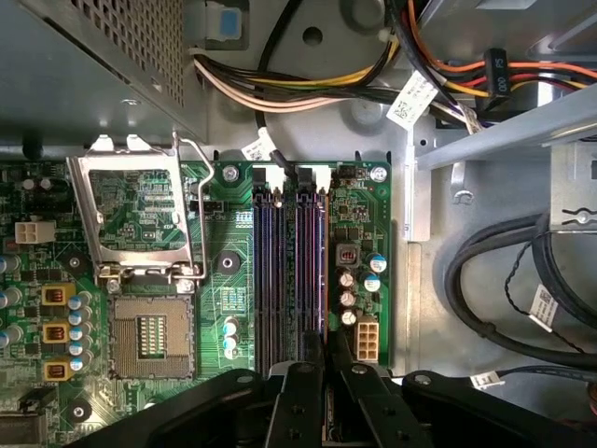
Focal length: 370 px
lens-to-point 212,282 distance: 7.2 inches
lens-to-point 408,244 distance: 7.7 inches
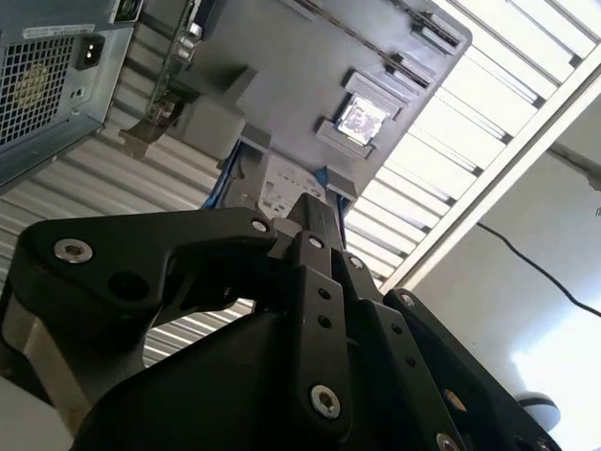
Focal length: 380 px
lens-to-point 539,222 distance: 44.2 inches
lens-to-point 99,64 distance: 12.0 inches
